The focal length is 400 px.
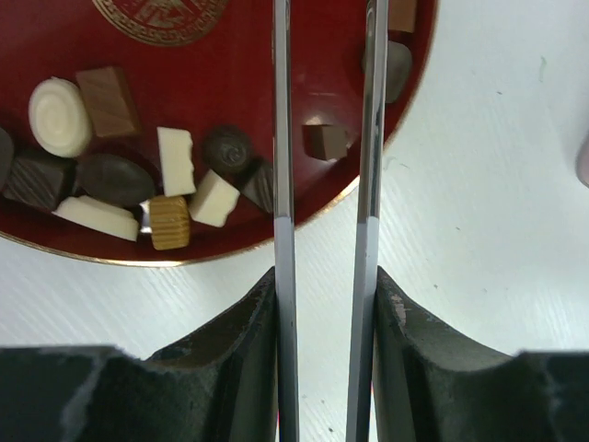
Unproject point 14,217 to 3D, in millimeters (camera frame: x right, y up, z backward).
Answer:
(-139, 2, -211)

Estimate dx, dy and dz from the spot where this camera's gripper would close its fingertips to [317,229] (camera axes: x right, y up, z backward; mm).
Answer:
(3, 13, -116)

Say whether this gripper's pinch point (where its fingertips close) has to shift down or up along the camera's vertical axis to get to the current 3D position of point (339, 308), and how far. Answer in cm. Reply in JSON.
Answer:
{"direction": "down", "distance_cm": 4.3}

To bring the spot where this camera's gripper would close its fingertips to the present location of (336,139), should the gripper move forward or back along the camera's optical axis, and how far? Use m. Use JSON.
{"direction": "forward", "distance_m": 0.079}

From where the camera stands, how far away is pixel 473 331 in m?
0.313

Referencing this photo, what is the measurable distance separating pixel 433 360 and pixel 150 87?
0.695 ft

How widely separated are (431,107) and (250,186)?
0.133m

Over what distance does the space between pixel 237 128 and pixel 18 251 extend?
0.138m

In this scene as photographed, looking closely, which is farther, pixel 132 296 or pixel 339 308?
pixel 339 308

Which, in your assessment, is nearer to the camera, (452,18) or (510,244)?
(452,18)

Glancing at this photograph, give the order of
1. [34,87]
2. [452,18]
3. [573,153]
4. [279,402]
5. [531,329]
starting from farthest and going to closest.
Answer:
[531,329] → [573,153] → [452,18] → [34,87] → [279,402]

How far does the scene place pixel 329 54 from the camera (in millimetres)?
237

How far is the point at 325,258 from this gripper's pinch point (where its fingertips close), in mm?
123

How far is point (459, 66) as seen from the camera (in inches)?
10.14

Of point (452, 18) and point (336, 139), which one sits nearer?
point (336, 139)

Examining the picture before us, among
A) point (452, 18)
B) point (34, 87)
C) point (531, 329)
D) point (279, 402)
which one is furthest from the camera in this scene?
point (531, 329)

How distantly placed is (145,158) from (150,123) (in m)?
0.019

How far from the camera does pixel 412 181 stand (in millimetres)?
270

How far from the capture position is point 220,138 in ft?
0.729

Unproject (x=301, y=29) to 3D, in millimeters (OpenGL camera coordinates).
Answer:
(4, 111, -231)

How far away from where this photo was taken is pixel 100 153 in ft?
0.703

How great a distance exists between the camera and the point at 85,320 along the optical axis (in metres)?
0.249

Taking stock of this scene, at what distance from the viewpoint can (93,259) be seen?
0.706ft

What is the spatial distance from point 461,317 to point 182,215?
22.6 cm

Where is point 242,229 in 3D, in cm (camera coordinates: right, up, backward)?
(-3.0, -0.5, -24.1)

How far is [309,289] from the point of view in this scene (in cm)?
27.4

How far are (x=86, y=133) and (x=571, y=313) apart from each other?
1.294ft
